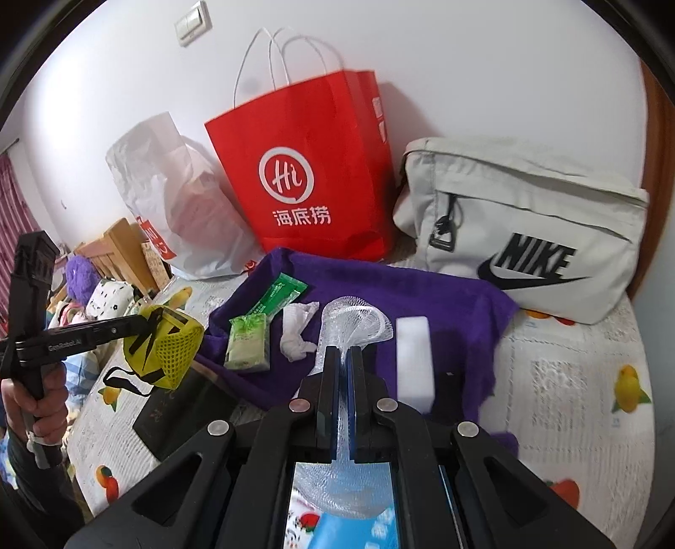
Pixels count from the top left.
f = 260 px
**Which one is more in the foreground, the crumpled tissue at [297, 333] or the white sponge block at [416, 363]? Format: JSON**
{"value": "white sponge block"}

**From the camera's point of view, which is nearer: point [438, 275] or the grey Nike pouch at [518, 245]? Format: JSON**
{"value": "grey Nike pouch at [518, 245]"}

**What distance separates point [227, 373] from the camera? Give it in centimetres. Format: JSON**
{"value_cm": 25.6}

